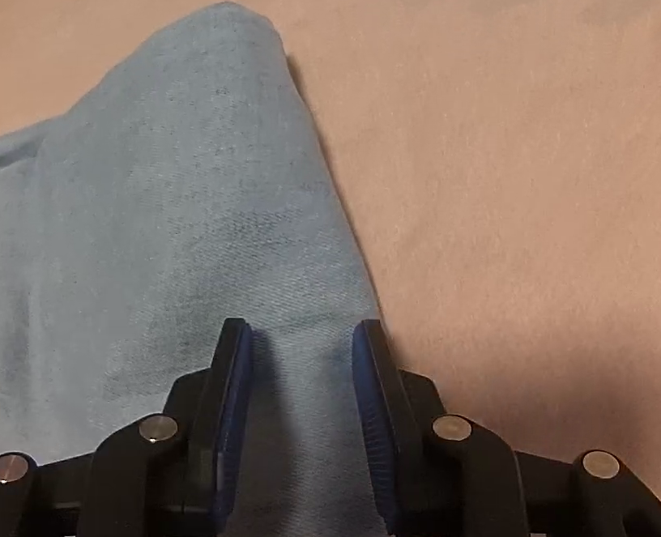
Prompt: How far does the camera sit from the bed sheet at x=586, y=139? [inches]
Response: about 5.5 inches

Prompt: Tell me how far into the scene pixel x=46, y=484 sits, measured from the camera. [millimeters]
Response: about 68 millimeters

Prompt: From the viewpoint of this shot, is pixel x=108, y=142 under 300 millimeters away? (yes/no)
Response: yes

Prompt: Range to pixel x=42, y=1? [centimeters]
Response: about 32.7 centimeters

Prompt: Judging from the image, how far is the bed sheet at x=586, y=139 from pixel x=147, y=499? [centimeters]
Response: about 14.9 centimeters

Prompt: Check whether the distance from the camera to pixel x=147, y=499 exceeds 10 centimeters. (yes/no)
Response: no

